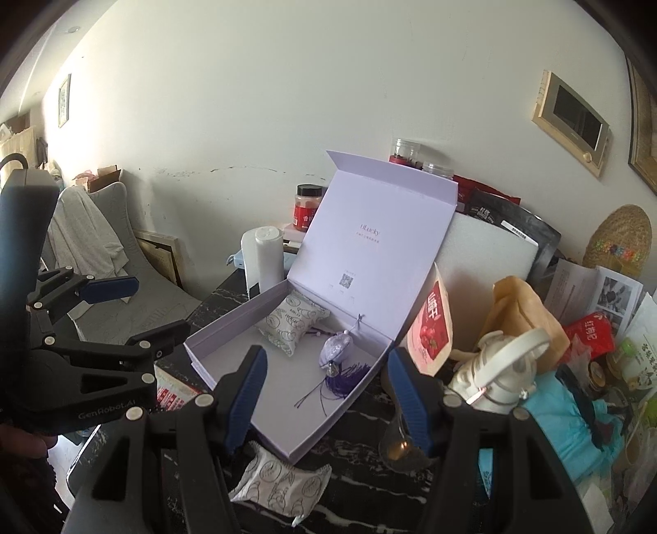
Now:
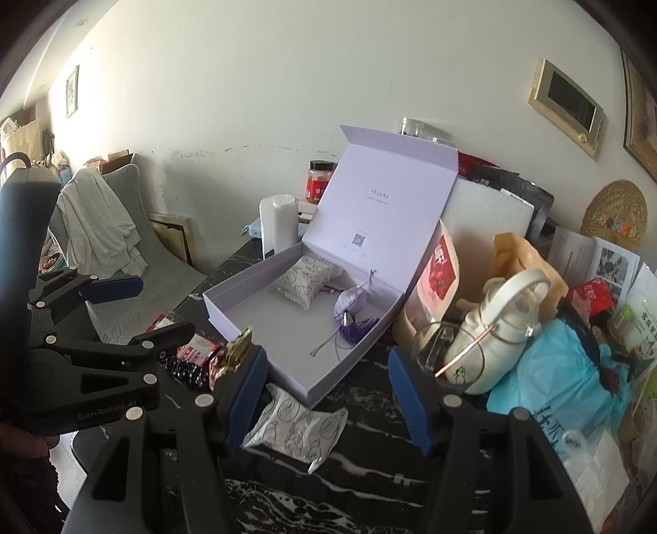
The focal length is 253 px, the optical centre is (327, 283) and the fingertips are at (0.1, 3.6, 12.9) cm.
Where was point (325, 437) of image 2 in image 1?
[308, 496]
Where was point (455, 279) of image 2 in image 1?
[448, 342]
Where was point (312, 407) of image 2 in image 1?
[295, 463]
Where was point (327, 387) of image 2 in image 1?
[311, 443]
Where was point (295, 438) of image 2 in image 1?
[278, 498]
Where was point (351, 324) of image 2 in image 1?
[337, 374]
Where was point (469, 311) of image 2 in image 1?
[462, 367]
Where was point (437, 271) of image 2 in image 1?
[429, 327]
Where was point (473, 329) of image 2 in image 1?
[464, 388]
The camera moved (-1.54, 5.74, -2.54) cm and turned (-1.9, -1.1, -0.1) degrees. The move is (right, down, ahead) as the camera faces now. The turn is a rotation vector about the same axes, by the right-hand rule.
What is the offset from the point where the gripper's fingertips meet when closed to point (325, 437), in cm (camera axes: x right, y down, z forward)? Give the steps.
In image 1: (308, 496)
Lens distortion: too large to triangulate
Estimated depth: about 22.9 cm
Right of the camera: about -0.2 cm
Down from the camera: about 16.1 cm
From the fingertips = (right, down, depth) - fingertips = (-0.2, 16.1, 22.9) - (0.1, 3.6, 12.9) = (-0.3, 12.5, 10.0) cm
Would the fingertips close on that exact spot? no
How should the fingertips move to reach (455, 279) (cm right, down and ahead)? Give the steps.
In image 1: (448, 342)
Lens distortion: too large to triangulate
Estimated depth: about 25.5 cm
Right of the camera: about 14.3 cm
Down from the camera: about -0.4 cm
From the fingertips = (right, down, depth) - fingertips = (14.3, -0.4, 25.5) - (0.1, 3.6, 12.9) = (14.2, -4.0, 12.6) cm
Would the fingertips close on that exact spot? no
